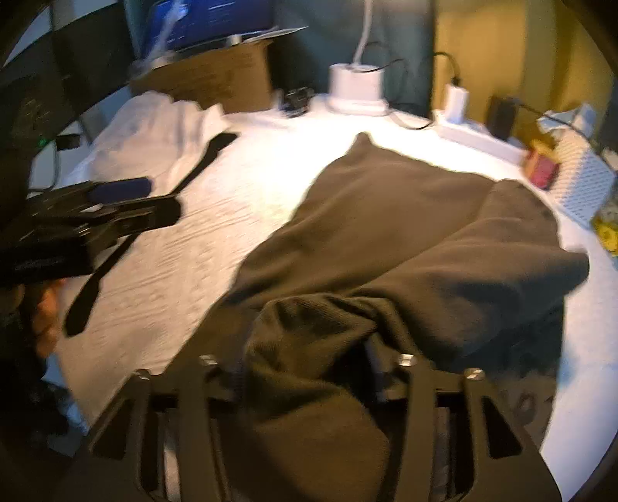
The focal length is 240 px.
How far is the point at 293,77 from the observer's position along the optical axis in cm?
39.3

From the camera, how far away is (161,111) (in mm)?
268

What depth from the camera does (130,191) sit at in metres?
0.159

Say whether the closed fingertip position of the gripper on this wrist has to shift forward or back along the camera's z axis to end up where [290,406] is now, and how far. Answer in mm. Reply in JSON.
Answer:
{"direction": "back", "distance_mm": 34}

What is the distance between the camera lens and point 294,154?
264 millimetres

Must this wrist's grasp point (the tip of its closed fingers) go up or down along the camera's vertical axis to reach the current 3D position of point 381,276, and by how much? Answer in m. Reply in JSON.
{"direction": "up", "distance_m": 0.023}

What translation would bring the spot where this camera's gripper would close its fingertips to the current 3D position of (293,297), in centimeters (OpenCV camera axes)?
(-0.9, -1.0, 0.9)

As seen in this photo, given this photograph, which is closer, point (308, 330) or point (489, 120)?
point (308, 330)

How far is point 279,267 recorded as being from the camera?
15.6 centimetres

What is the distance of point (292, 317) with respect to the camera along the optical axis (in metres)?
0.132

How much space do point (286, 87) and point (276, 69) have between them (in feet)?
0.162

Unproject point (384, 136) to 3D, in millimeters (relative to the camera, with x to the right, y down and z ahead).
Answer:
(107, -158, 289)

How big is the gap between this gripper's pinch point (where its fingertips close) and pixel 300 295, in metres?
0.016

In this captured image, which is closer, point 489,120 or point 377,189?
point 377,189

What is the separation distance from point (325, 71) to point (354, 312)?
445 millimetres

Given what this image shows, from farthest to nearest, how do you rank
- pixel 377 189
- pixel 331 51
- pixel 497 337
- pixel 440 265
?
pixel 331 51 > pixel 377 189 > pixel 440 265 > pixel 497 337

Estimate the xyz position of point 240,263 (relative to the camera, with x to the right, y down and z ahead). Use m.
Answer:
(-0.047, 0.008, 0.167)

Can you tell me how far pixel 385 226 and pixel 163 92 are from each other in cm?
41.9

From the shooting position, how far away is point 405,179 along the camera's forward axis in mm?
206

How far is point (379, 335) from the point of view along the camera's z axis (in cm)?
10.7

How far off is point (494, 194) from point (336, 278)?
18.4cm

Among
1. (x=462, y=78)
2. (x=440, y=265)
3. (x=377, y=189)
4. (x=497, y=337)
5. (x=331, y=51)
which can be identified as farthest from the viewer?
(x=331, y=51)

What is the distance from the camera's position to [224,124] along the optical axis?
0.931ft

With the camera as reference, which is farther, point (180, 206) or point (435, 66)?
point (435, 66)

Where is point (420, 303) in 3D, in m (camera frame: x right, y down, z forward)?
(0.057, 0.026, 0.108)

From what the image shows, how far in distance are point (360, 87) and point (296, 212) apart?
11.63 inches

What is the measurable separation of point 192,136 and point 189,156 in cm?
3.8
